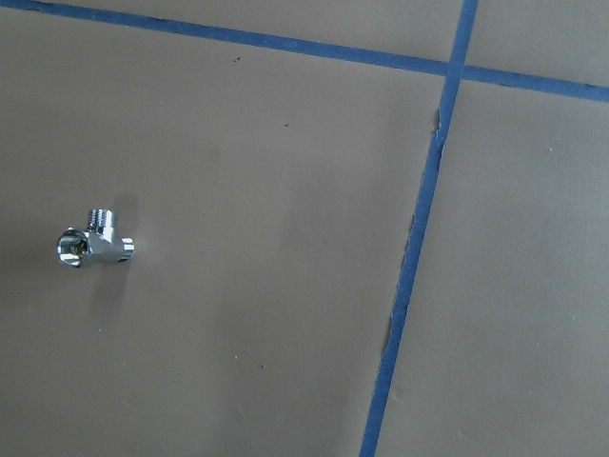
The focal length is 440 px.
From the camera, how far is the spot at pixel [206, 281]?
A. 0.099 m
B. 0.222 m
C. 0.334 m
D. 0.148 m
C
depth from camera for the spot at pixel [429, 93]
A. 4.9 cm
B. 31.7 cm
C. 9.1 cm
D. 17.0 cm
B
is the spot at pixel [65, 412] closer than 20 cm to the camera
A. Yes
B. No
B
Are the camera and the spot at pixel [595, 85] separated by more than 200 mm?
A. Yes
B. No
A
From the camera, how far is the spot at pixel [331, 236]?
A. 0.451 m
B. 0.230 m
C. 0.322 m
C
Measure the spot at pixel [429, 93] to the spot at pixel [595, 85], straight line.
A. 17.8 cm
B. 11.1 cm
B
